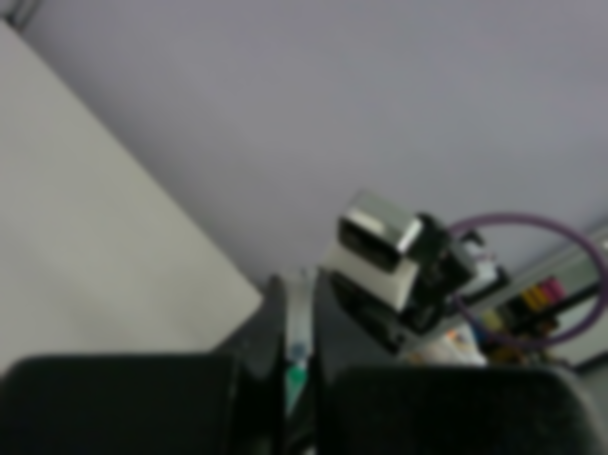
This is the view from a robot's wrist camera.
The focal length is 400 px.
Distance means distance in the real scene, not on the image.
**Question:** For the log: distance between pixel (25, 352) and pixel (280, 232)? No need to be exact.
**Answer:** 51 cm

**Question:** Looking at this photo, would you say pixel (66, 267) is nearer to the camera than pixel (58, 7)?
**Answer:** yes

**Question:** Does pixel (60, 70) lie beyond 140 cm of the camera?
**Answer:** no

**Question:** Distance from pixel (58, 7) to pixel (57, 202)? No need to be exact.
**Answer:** 44 cm

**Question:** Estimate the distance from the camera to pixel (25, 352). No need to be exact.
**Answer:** 41 cm

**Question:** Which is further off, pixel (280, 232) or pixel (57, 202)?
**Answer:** pixel (280, 232)

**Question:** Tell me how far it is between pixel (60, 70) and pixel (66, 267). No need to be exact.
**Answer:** 50 cm

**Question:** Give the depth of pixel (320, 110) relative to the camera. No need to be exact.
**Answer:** 75 cm

